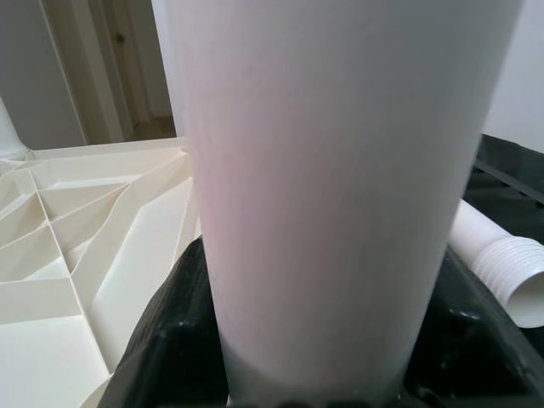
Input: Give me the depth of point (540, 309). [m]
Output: 0.181
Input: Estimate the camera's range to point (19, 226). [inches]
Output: 12.7
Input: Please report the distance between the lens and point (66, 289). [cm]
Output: 23.3
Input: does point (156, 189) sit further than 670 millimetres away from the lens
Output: no
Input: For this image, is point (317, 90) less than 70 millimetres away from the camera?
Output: yes
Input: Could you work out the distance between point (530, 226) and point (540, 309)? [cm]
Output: 19.8
